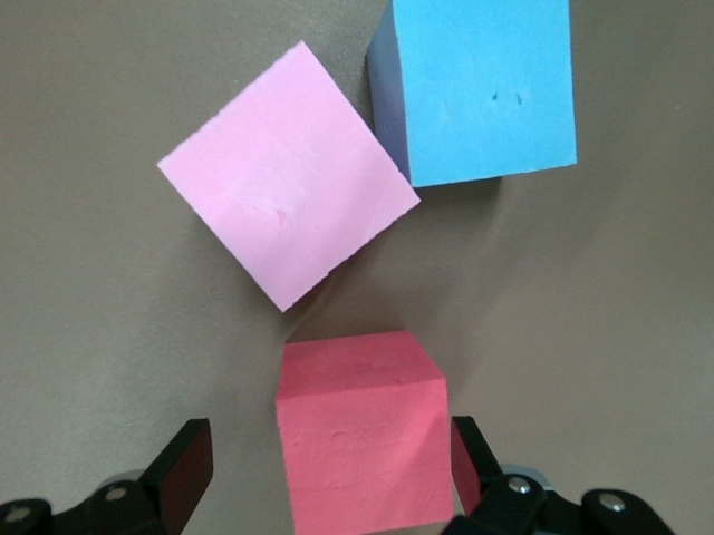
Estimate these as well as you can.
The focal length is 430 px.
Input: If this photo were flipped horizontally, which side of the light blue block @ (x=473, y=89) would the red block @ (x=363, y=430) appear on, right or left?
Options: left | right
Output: right
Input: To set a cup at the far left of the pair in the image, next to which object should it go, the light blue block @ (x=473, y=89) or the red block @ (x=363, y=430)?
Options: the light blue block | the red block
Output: the red block
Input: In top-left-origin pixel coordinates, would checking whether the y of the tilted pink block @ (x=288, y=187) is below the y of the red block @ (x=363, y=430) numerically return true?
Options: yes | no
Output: yes
